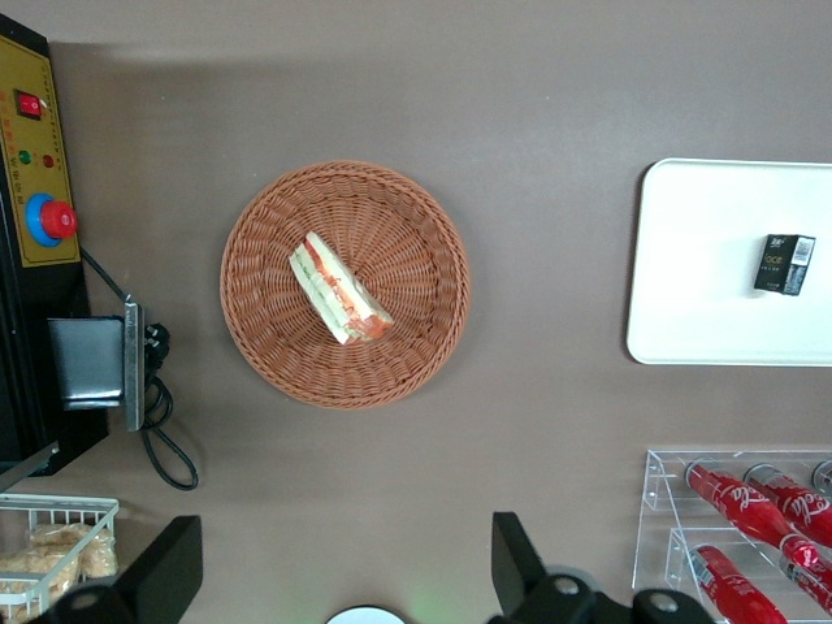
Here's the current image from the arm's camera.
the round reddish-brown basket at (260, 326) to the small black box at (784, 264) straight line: 66.0 centimetres
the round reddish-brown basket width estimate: 29.4 centimetres
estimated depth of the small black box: 62.9 centimetres
